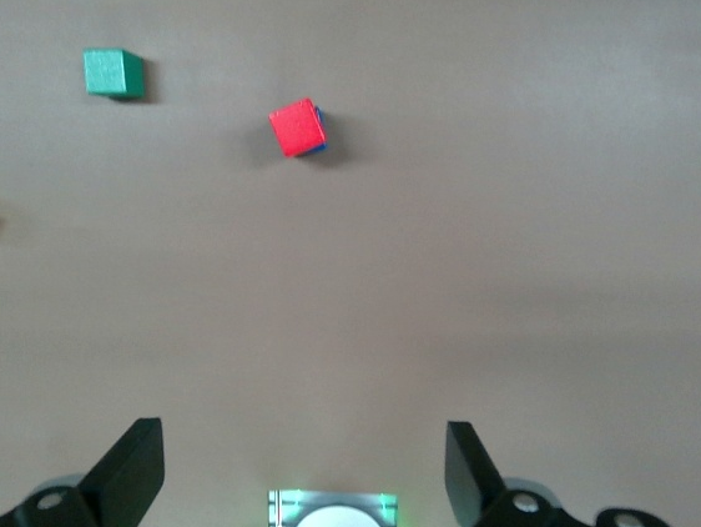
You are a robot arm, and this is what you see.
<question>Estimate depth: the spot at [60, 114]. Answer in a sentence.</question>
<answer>Measured from the camera, the spot at [60, 114] is 61.2 centimeters away.</answer>
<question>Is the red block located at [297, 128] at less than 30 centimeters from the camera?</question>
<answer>no</answer>
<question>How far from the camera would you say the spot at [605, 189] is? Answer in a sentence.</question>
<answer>In this image, the depth of the spot at [605, 189] is roughly 63.0 centimeters.</answer>
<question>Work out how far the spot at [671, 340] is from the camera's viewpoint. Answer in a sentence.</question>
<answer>In this image, the depth of the spot at [671, 340] is roughly 67.4 centimeters.</answer>
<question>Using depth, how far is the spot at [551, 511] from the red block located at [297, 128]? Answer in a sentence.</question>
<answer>The spot at [551, 511] and the red block located at [297, 128] are 48.3 centimeters apart.</answer>
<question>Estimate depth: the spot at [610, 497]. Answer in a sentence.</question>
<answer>From the lens, the spot at [610, 497] is about 72.9 centimeters away.</answer>
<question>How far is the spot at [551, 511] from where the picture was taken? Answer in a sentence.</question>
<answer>From the lens, the spot at [551, 511] is about 10.4 centimeters away.</answer>
